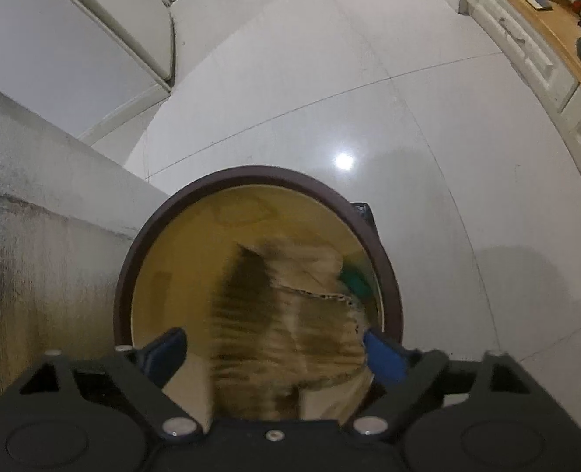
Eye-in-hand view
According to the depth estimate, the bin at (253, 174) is 252 mm from the camera.
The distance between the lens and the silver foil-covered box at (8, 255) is 244 mm.
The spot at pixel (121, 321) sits 264 mm from the camera.
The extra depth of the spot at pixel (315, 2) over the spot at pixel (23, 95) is 218 mm.
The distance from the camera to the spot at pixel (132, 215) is 472 mm.
